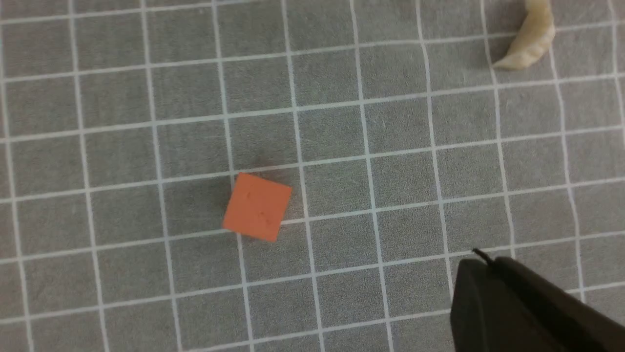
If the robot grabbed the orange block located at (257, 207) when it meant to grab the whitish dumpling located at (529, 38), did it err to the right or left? left
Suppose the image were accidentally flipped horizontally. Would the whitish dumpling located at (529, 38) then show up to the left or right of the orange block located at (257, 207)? left
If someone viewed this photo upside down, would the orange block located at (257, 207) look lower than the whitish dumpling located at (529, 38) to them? no
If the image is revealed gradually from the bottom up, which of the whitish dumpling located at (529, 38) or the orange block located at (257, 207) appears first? the orange block
